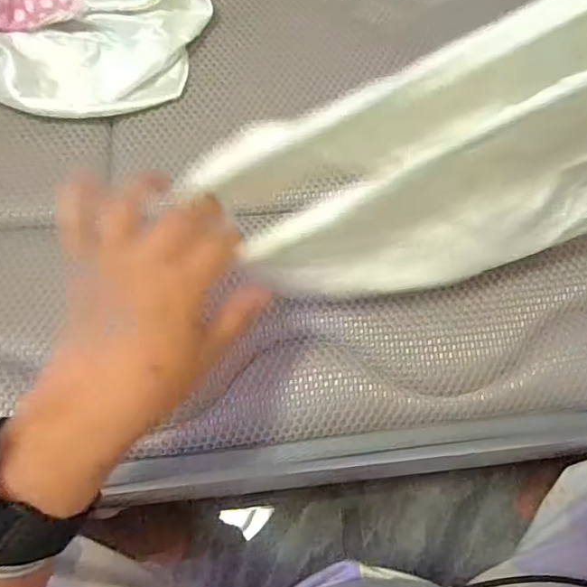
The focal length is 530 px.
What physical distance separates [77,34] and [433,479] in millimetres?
728

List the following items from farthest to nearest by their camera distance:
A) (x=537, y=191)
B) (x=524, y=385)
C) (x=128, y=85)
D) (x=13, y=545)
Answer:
(x=128, y=85), (x=524, y=385), (x=537, y=191), (x=13, y=545)

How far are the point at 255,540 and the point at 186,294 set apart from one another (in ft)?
2.144

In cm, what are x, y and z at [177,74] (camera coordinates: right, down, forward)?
(-9.5, -18.6, 47.6)

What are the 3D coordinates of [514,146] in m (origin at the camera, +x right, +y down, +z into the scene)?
(0.127, -0.084, 0.293)

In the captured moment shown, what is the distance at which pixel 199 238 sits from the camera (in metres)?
0.290

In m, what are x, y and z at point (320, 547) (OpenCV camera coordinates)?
(0.044, 0.389, 0.806)

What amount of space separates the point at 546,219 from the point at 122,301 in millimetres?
265

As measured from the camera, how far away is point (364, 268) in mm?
335

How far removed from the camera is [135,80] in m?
0.472

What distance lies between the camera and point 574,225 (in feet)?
1.130

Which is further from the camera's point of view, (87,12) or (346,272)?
(87,12)

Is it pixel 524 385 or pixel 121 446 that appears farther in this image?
pixel 524 385

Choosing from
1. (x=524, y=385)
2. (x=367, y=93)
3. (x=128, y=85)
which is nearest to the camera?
(x=367, y=93)

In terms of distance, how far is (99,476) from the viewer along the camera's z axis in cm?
25.3

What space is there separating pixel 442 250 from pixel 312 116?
11.9 centimetres

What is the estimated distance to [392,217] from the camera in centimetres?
31.6

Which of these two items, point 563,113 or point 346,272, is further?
point 346,272

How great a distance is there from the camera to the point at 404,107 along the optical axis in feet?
0.928

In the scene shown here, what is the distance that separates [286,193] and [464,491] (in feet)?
2.180

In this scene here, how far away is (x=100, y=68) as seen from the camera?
47.9cm

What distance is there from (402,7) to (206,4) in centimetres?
18.1

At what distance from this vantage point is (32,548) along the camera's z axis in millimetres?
244
